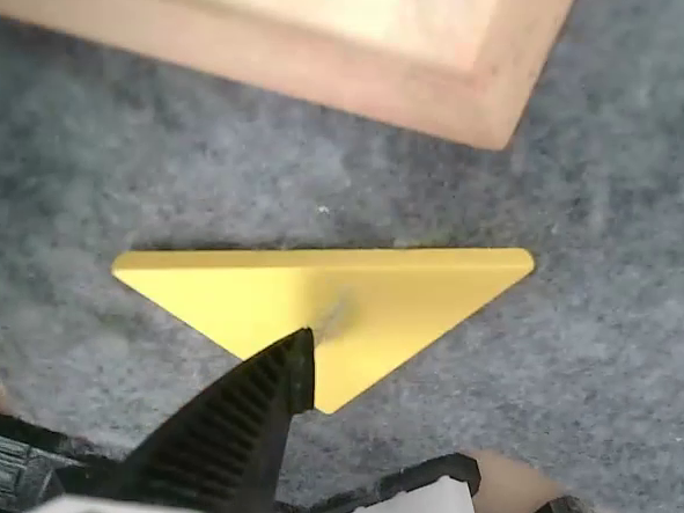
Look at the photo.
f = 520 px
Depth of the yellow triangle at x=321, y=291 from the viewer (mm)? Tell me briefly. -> About 128 millimeters.
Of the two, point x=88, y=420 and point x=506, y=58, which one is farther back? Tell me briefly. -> point x=88, y=420
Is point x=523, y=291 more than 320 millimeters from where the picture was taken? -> Nope
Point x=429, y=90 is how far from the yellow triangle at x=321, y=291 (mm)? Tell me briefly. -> Roughly 52 millimeters in a straight line.
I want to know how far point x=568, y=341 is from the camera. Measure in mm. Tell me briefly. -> Around 145 millimeters.
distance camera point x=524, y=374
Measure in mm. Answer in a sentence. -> I'd say 151 millimeters.
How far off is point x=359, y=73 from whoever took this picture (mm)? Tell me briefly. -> 102 millimeters.
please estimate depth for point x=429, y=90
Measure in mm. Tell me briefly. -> Approximately 105 millimeters.
